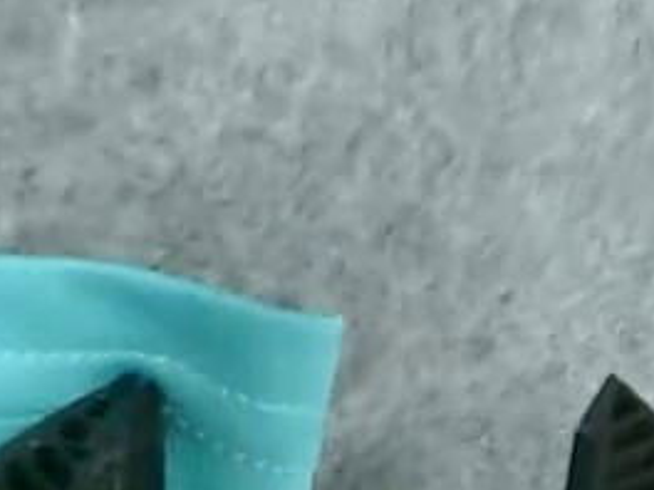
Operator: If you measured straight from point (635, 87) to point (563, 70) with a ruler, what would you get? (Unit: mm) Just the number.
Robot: 11
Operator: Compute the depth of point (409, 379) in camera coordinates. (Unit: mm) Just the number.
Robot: 141
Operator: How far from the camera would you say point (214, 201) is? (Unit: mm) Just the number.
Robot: 124
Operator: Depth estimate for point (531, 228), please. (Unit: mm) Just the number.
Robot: 144
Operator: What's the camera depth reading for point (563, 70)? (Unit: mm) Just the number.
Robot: 140
